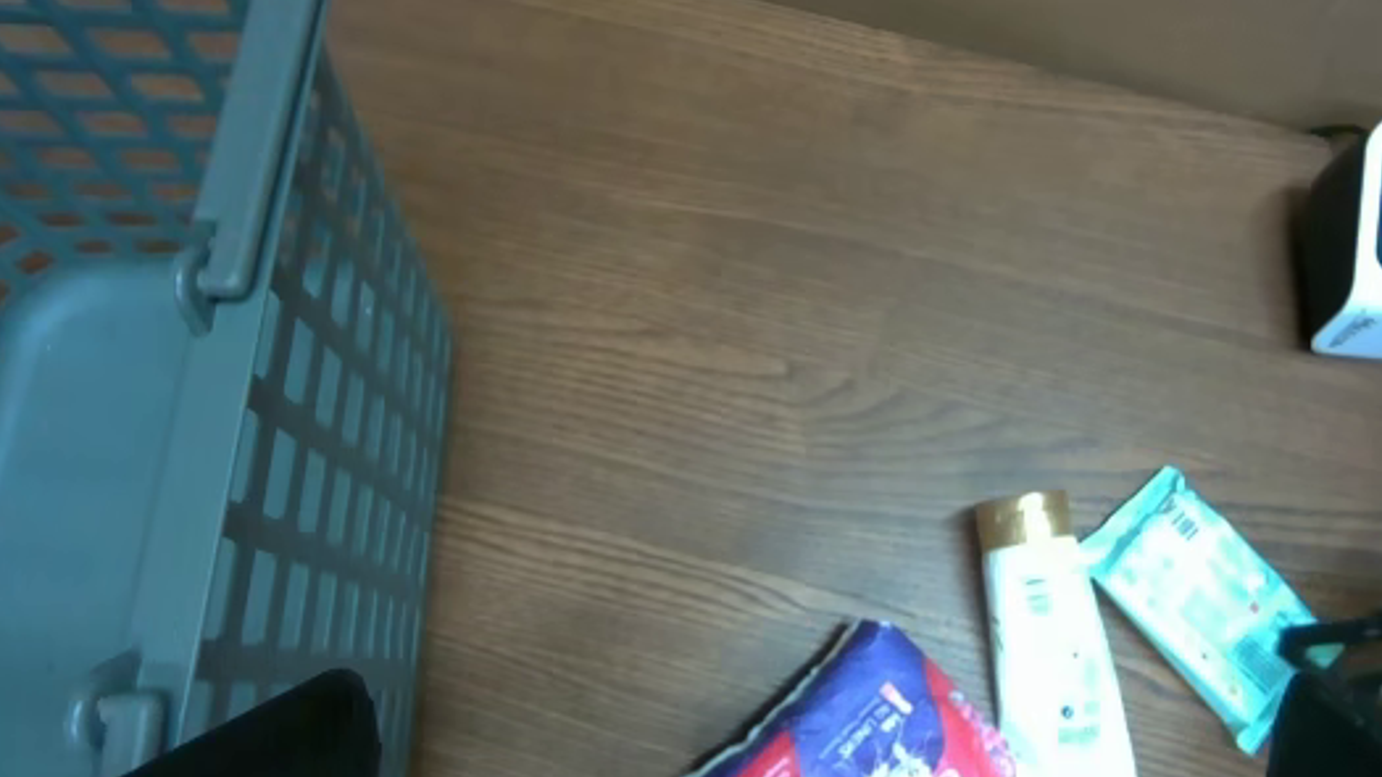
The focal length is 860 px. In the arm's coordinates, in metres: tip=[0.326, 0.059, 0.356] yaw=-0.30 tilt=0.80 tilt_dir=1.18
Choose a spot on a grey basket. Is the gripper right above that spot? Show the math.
Grey basket: pixel (206, 322)
Spot straight below the gripper: (742, 718)
Gap right in the picture ≈ -0.139 m
Gap up in the picture ≈ 0.090 m
Picture right, in the arm's axes = (cos(yaw), sin(yaw)) = (cos(-0.30), sin(-0.30)) = (0.955, -0.296)
Picture up, in the arm's axes = (-sin(yaw), cos(yaw)) = (0.296, 0.955)
Move = gap right × picture right + gap up × picture up = -0.139 × (0.955, -0.296) + 0.090 × (0.296, 0.955) = (-0.106, 0.127) m
Target = tip + move = (0.326, 0.059) + (-0.106, 0.127) = (0.220, 0.186) m
Length of the move = √((-0.106)² + 0.127²) = 0.165 m
Lined up (within 0.02 m)? 0.165 ≥ 0.02, so no
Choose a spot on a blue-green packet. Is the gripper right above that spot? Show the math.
Blue-green packet: pixel (1212, 604)
Spot straight below the gripper: (742, 718)
Gap right in the picture ≈ 0.246 m
Gap up in the picture ≈ 0.058 m
Picture right, in the arm's axes = (cos(yaw), sin(yaw)) = (cos(-0.30), sin(-0.30)) = (0.955, -0.296)
Picture up, in the arm's axes = (-sin(yaw), cos(yaw)) = (0.296, 0.955)
Move = gap right × picture right + gap up × picture up = 0.246 × (0.955, -0.296) + 0.058 × (0.296, 0.955) = (0.252, -0.017) m
Target = tip + move = (0.326, 0.059) + (0.252, -0.017) = (0.578, 0.042) m
Length of the move = √(0.252² + (-0.017)²) = 0.253 m
Lined up (within 0.02 m)? 0.253 ≥ 0.02, so no
